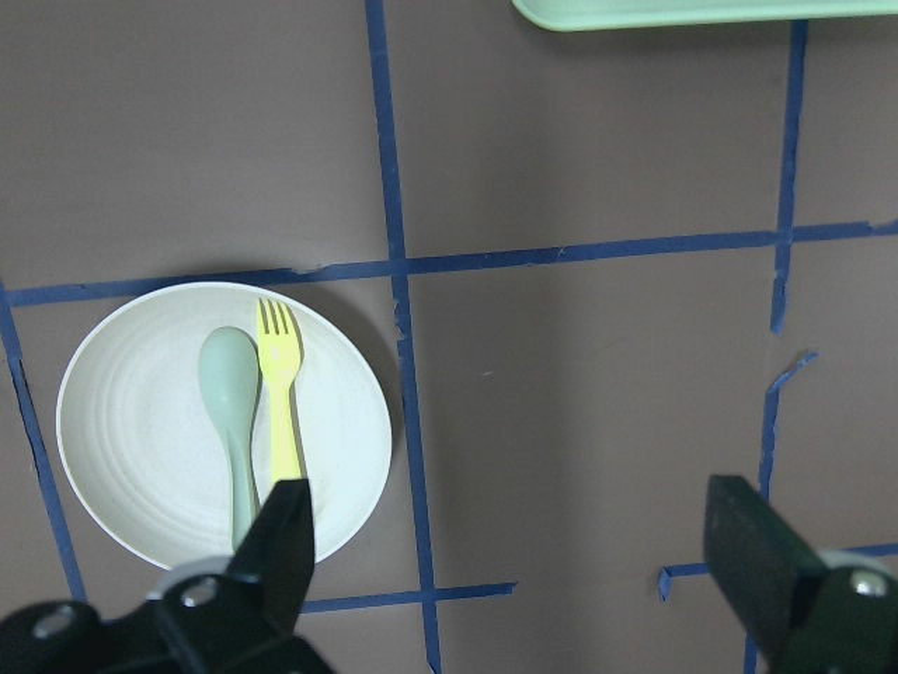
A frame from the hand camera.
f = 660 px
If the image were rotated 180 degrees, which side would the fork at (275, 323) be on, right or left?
right

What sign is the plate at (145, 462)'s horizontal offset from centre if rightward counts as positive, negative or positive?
negative

